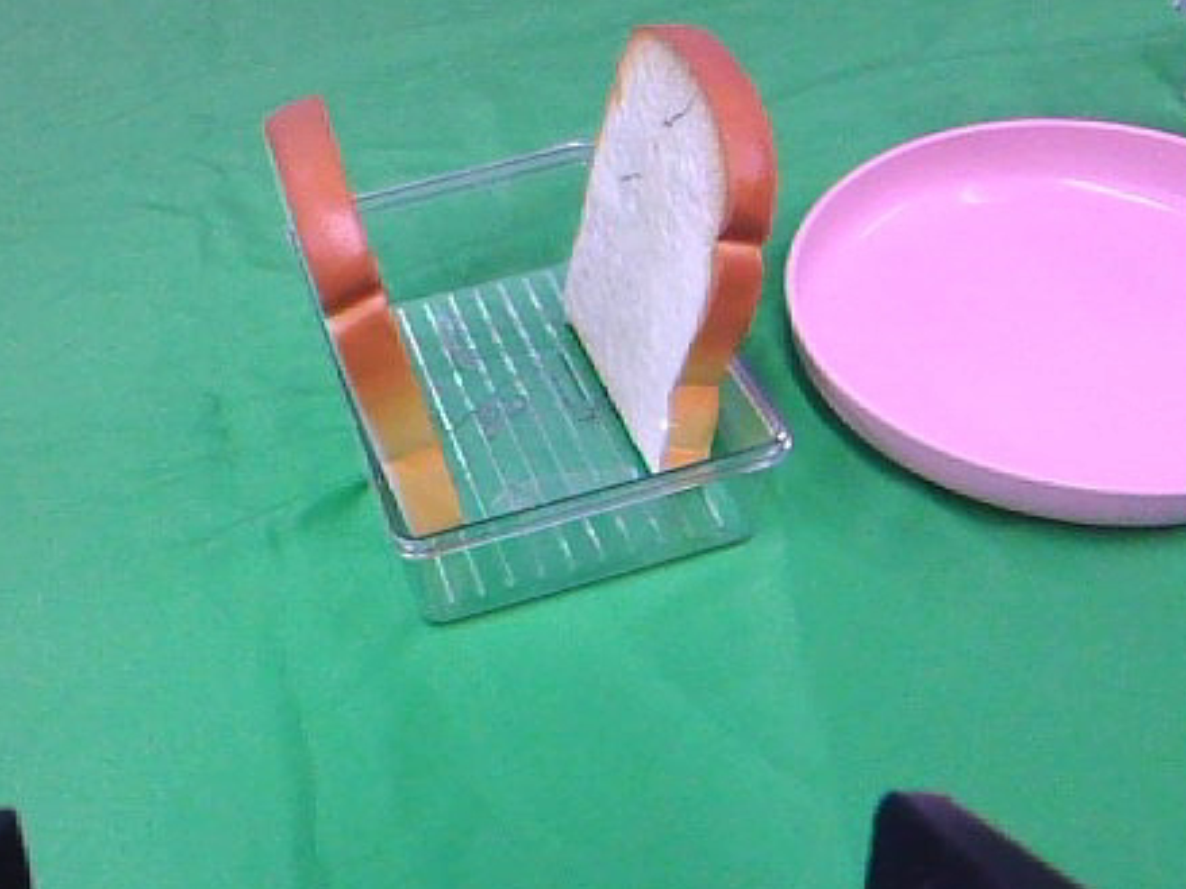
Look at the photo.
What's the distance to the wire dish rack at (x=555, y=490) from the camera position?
~48.6 centimeters
